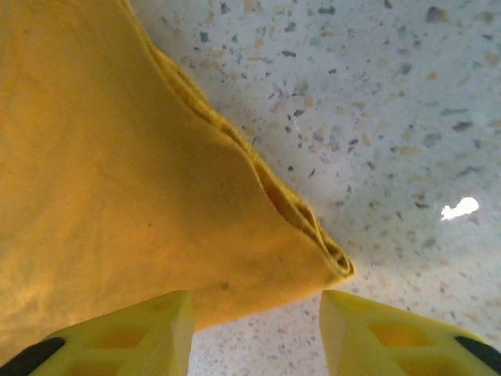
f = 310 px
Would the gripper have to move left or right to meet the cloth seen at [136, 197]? left
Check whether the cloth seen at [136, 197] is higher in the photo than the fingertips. yes
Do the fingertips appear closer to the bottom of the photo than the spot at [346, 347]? no
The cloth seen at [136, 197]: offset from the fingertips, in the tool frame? left: 1.7 inches / up: 0.8 inches / forward: 1.2 inches
